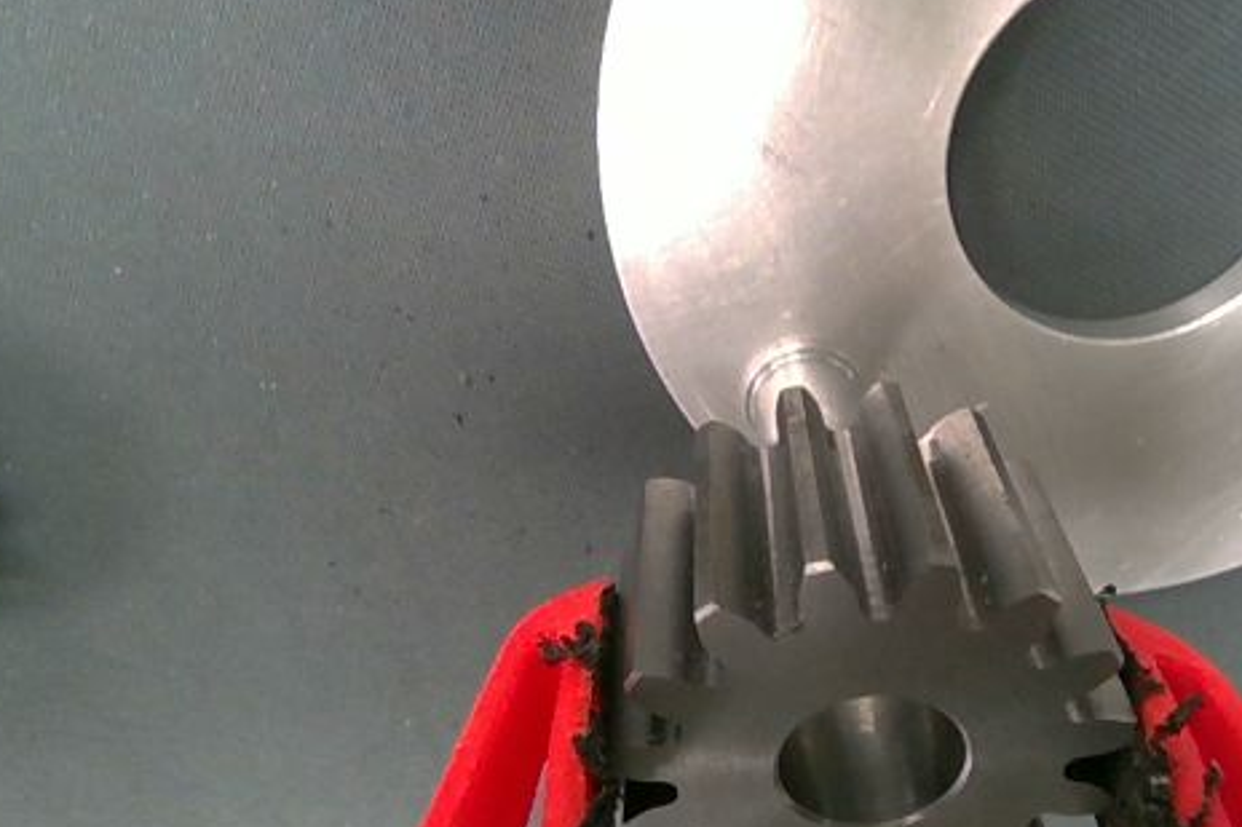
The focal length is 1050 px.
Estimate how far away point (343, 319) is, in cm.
14.5
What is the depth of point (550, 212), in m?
0.140
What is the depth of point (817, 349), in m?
0.144
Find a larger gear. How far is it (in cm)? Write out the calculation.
Pixel: (871, 649)
Opposite edges: (625, 653), (1117, 653)
Size in the image = 1117 − 625 = 492 px
Actual size ≈ 3.7 cm
Distance from the camera = focal length × actual size / size in the image = 1050 × 3.7 / 492 = 7.9 cm
